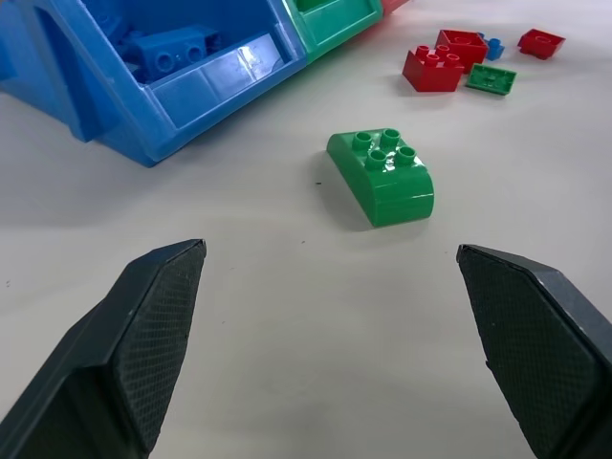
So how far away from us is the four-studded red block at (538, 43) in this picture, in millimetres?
319 mm.
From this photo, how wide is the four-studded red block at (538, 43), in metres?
0.031 m.
